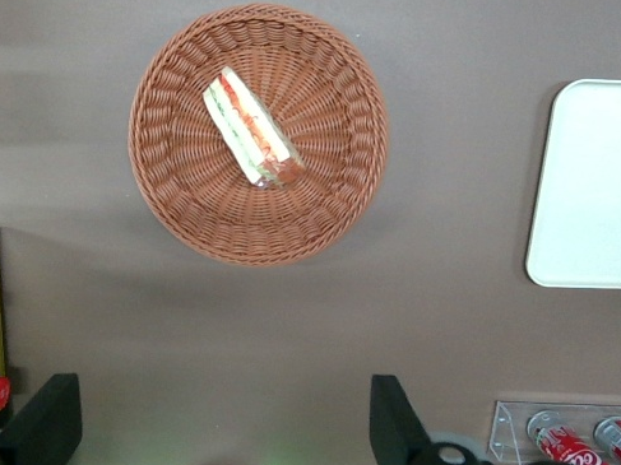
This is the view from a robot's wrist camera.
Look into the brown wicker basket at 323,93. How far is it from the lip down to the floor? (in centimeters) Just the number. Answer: 5
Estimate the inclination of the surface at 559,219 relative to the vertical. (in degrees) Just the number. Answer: 90
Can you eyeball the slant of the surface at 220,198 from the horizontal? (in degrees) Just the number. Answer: 2
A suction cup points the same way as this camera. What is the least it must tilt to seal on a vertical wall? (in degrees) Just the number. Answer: 74
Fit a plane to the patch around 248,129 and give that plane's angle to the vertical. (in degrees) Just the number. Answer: 50
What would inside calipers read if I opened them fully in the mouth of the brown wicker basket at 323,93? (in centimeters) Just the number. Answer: 28
